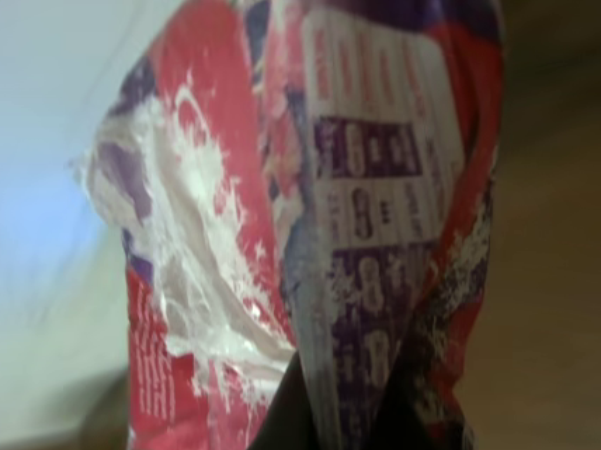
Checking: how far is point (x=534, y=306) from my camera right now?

21.8 cm.

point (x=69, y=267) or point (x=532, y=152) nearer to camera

Point (x=532, y=152).

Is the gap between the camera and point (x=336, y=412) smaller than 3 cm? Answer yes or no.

No.

